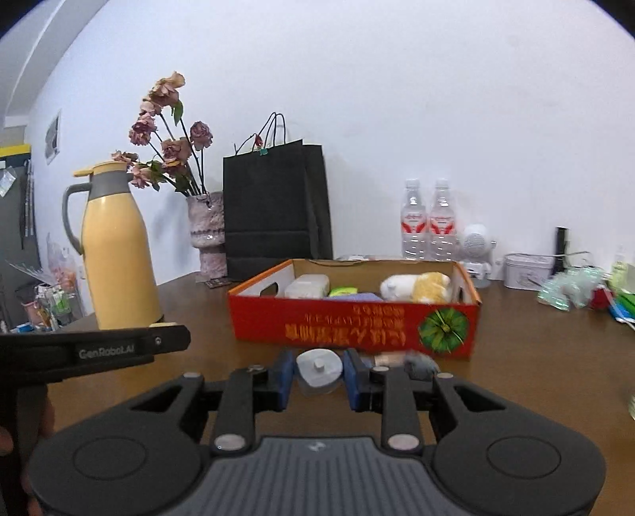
(1) Tell me how far into the scene point (x=374, y=429) sits, measured from the camera. Answer in cm.
Solution: 22.0cm
(2) Compare the depth of point (x=511, y=183) and point (x=197, y=295). Which is farther?
Solution: Point (x=197, y=295)
(3) i need the depth for point (x=74, y=385)
Answer in cm.
Solution: 27.7cm
(4) How far from point (x=511, y=183) is point (x=197, y=295)? Answer in cm.
Solution: 74.9cm
(5) how far is point (x=74, y=385) from point (x=278, y=419) in real life
Answer in cm.
Solution: 28.7cm
(6) For this image, determine the depth of point (x=278, y=419). Answer in cm.
Solution: 24.3cm
(7) Quick one: depth of point (x=263, y=163)? Answer in cm.
Solution: 62.4cm
(8) Say the depth of point (x=252, y=473). Answer in cm.
Solution: 4.6cm
